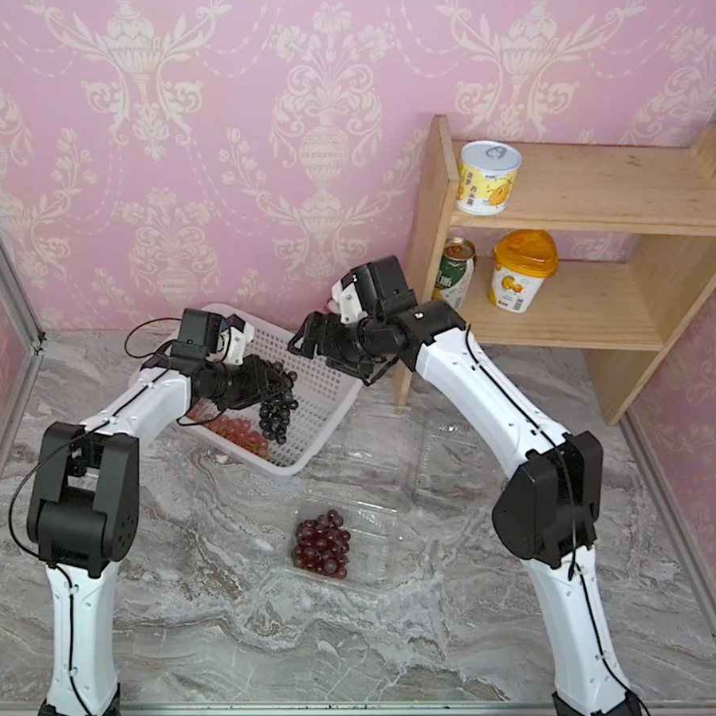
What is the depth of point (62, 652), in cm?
62.1
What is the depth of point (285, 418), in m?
0.983
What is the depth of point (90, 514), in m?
0.573
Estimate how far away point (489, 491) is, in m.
0.999
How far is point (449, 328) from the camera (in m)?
0.687
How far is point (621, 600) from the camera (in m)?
0.884
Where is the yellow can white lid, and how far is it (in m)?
(487, 175), 0.732 m
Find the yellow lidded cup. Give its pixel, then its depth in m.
(523, 259), 0.896 m
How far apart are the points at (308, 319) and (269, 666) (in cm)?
49.0
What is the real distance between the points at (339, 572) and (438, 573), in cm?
17.1
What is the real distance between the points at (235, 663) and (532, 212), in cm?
73.4
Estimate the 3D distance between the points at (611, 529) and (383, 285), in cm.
57.8
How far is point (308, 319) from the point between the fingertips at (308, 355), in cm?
9.7
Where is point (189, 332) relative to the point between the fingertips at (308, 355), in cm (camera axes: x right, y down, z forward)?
-17.0, -2.6, -10.7
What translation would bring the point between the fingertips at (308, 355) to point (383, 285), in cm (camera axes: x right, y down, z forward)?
8.8, -7.6, -19.2
